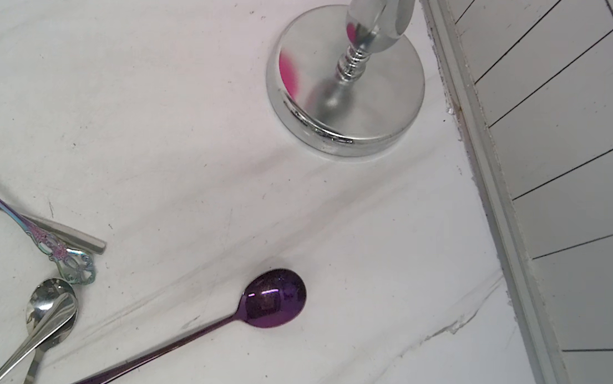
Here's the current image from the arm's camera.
the spot at pixel column 512, row 86 rearward offset from the spot at pixel column 401, row 376 ... 14.8 cm
farther item, the spot at pixel column 35, row 364 vs the spot at pixel column 574, row 39 ... the spot at pixel column 574, row 39
which nearer the dark purple spoon at column 274, row 297 or the spot at pixel column 475, row 23 ... the dark purple spoon at column 274, row 297
